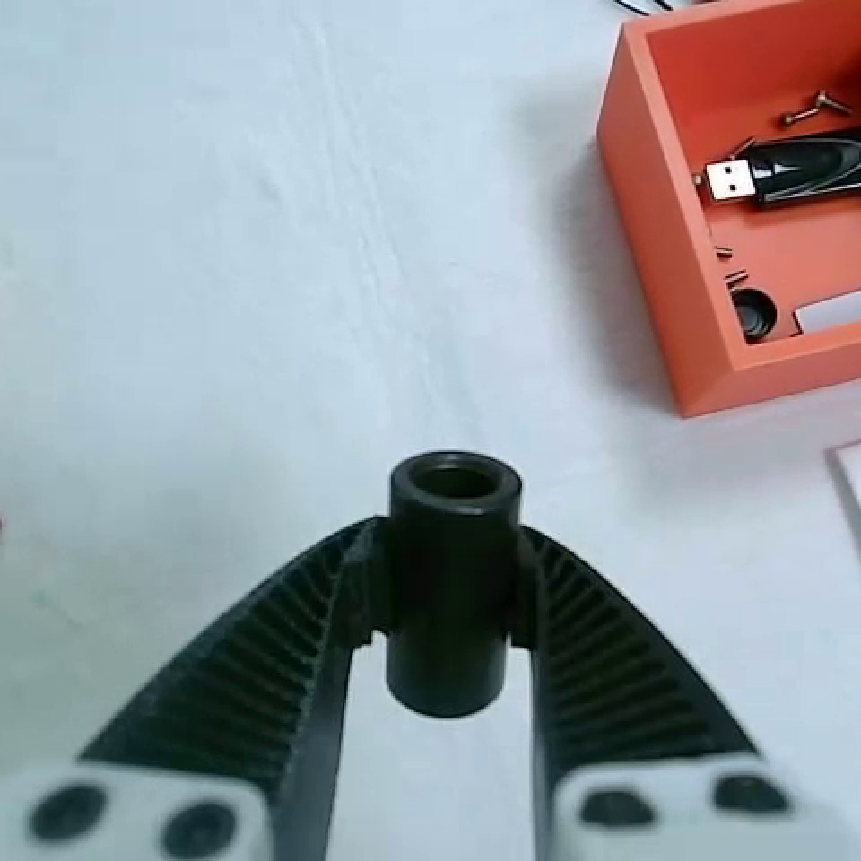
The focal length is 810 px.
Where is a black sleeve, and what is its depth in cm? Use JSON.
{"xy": [456, 619], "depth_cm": 13.2}
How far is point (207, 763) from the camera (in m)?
0.082
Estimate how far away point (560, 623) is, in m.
0.110
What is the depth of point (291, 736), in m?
0.087
